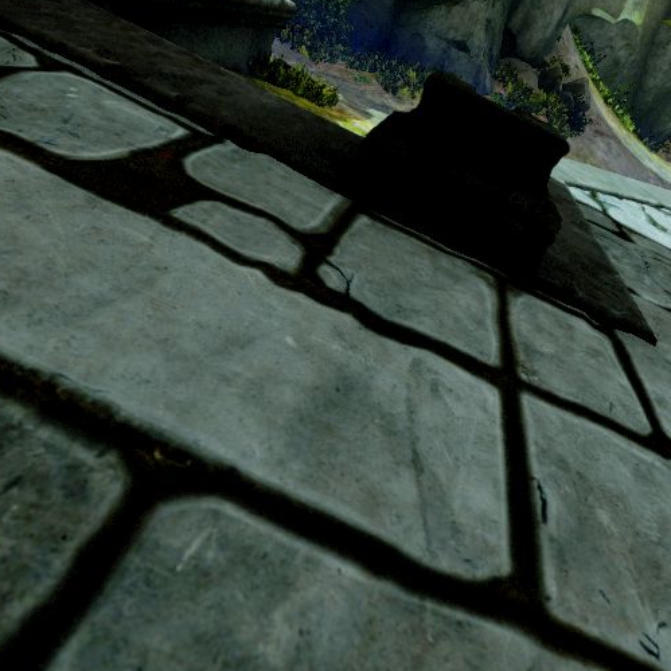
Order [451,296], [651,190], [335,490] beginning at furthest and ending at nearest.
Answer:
[651,190] → [451,296] → [335,490]

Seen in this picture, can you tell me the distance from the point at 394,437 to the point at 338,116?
7267 millimetres

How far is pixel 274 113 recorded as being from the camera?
1.83 meters

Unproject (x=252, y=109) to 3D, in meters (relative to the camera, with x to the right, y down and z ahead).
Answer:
(-0.33, -0.87, 1.76)

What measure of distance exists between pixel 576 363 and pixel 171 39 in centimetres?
450

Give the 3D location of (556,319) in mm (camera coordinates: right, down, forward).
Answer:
(700, -45, 1393)

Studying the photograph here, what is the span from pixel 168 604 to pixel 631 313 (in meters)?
1.73

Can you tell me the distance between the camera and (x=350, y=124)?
22.0 feet

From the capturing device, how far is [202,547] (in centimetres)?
49

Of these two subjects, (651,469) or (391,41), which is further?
(391,41)

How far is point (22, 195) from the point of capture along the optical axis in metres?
0.88

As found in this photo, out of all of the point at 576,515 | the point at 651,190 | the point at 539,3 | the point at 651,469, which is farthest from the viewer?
the point at 539,3

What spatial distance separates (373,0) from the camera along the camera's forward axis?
14240 millimetres

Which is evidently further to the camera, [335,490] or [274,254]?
[274,254]

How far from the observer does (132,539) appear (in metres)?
0.47

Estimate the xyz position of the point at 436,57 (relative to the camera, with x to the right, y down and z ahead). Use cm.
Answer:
(305, -839, 1400)

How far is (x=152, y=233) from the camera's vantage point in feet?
3.11

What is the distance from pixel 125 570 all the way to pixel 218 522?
113 mm

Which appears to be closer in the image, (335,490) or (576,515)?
(335,490)

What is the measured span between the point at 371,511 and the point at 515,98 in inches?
687

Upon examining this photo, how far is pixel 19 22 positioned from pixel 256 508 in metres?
1.89

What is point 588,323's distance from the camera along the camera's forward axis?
1478 mm

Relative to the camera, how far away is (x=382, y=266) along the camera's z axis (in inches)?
47.9
